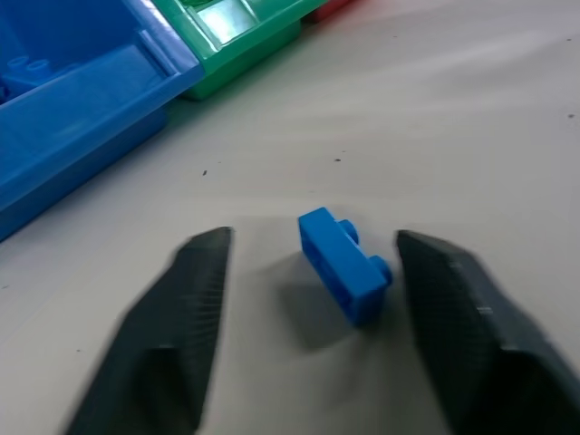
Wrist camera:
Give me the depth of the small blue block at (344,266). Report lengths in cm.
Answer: Around 9.4 cm.
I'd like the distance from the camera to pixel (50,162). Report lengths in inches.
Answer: 4.9 in or so.
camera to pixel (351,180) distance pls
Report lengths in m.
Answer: Roughly 0.137 m from the viewpoint.
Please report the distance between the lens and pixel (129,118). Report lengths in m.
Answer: Somewhere near 0.142 m.
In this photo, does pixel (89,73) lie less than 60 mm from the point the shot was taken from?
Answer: no
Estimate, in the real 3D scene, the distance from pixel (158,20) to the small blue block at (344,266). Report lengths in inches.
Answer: It comes to 5.5 in.
